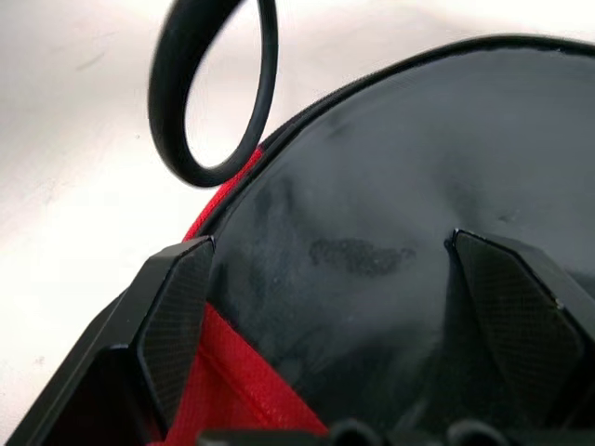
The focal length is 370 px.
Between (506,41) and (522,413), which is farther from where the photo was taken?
(506,41)

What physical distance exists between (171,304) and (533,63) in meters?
0.14

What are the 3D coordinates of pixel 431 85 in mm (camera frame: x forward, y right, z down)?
(124, 47, -47)

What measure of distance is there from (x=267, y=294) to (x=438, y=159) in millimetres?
67

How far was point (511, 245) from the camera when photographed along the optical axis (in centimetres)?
8.1

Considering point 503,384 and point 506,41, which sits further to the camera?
point 506,41

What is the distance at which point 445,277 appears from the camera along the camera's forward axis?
0.329 feet

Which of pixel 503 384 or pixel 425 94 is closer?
pixel 503 384

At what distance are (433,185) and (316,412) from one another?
2.86 inches

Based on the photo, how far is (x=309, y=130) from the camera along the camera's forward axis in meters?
0.12

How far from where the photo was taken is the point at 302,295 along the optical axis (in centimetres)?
10.0

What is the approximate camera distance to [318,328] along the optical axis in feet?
0.31

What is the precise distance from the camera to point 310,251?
106 millimetres

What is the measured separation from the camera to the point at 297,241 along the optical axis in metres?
0.11

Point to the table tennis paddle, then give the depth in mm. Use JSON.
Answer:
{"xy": [391, 232], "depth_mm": 108}

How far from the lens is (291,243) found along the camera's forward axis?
0.11 meters

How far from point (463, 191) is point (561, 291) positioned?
0.165 feet

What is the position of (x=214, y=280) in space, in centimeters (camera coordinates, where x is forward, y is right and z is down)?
(10.0, -2.2, 1.6)
